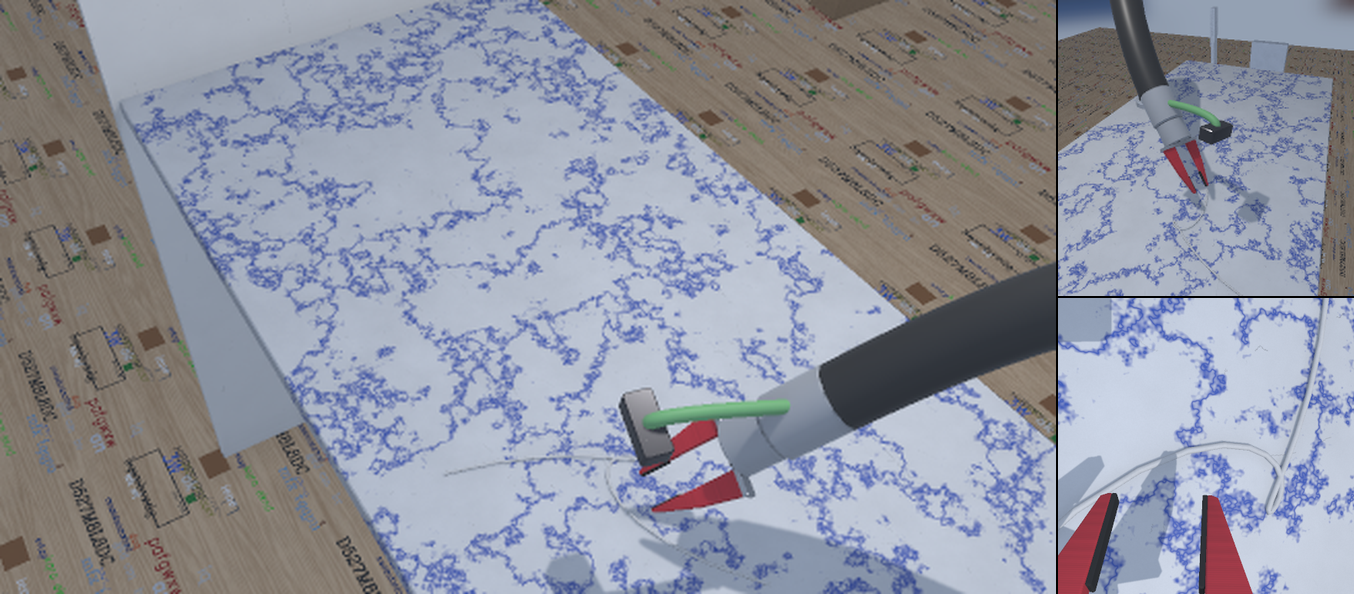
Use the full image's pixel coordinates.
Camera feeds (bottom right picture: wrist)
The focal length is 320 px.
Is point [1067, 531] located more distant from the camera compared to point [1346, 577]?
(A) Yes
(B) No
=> B
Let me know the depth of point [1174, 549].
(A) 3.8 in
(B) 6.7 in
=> B
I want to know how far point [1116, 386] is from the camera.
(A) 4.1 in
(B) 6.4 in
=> B
